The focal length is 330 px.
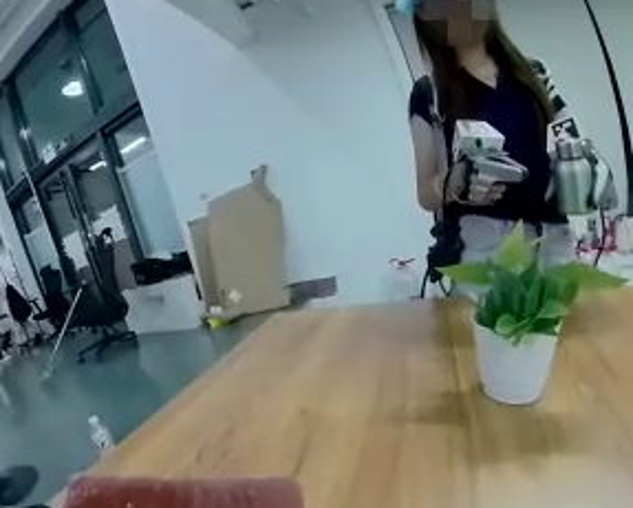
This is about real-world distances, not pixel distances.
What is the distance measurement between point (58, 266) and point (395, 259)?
15.538 ft

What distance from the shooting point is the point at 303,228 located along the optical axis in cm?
317.8

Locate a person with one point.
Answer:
[475,100]

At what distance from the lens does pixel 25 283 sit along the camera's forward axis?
13.828 feet

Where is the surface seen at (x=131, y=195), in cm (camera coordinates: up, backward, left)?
(85.5, -387.5, 220.2)

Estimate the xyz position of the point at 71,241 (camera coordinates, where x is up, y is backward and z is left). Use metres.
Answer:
(0.412, -4.169, 3.486)

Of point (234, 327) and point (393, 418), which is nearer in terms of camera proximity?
point (393, 418)

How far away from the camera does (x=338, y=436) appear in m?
0.383

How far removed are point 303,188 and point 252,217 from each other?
51.8cm

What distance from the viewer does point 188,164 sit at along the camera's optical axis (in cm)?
333.3

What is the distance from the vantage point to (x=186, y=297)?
10.180 feet

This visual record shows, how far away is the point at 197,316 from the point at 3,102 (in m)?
5.188

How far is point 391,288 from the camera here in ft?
9.956

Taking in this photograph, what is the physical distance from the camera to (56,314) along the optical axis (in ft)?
13.148

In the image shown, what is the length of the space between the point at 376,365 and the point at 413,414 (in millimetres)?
157

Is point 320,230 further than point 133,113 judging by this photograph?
No

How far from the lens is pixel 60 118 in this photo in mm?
3985

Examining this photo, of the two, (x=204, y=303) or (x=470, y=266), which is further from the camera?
(x=204, y=303)
